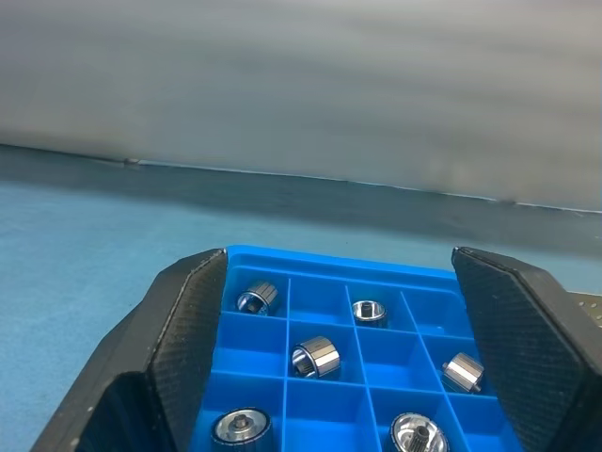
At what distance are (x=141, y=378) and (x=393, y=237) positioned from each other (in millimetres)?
514

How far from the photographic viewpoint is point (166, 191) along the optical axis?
22.92 inches

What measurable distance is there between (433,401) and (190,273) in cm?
22.2

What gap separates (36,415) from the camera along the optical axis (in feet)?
0.76

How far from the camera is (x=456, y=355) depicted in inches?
11.19

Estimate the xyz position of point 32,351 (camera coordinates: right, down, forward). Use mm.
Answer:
(-202, 92, 275)

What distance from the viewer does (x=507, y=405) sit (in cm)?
7.6

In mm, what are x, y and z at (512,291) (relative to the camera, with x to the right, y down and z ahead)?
(43, 13, 75)

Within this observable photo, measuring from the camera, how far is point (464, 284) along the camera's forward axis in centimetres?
9.7

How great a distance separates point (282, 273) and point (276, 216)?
8.60 inches

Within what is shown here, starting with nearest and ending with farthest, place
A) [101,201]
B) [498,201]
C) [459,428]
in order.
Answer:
1. [459,428]
2. [101,201]
3. [498,201]

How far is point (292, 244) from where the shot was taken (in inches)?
19.03

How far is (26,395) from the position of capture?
24.3 centimetres

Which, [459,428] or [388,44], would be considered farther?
[388,44]

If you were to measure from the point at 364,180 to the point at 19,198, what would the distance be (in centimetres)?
55.9

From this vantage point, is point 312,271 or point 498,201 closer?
point 312,271

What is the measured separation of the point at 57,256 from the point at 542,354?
0.44m

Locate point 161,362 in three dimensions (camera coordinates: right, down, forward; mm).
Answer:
(-23, 22, 61)

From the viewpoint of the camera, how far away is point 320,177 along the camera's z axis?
717 mm

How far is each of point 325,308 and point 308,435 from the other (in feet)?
0.43

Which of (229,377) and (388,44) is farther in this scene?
(388,44)

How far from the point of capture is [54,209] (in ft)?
1.58

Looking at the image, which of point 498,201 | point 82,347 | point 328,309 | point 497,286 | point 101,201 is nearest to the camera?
point 497,286
